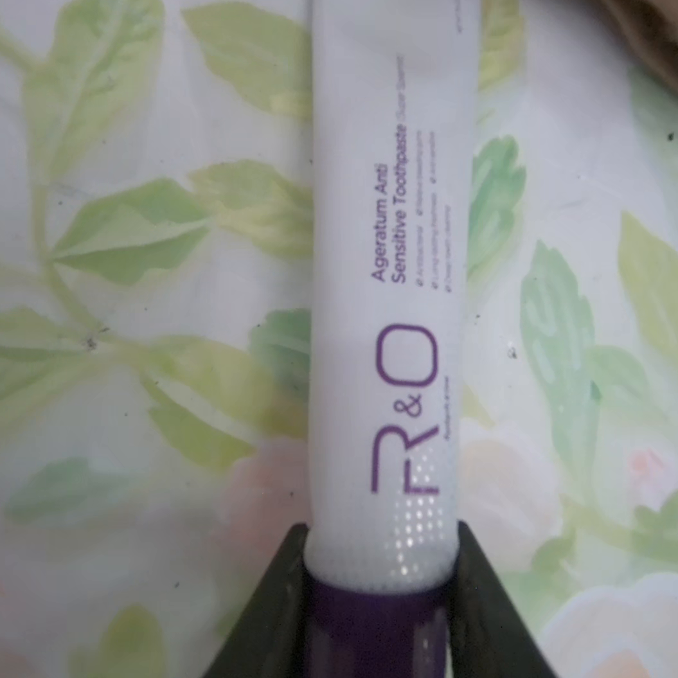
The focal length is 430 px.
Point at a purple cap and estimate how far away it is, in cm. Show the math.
Pixel: (376, 637)
Opposite edges: (305, 639), (446, 646)
Size in the image = sqrt((446 - 305)**2 + (646 - 639)**2) = 141 px
True size ~ 2.5 cm
Depth = focal length * true size / size in the image = 430 * 2.5 / 141 = 7.6 cm
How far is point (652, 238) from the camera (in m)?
0.123
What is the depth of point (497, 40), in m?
0.120
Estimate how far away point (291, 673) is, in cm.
7.4
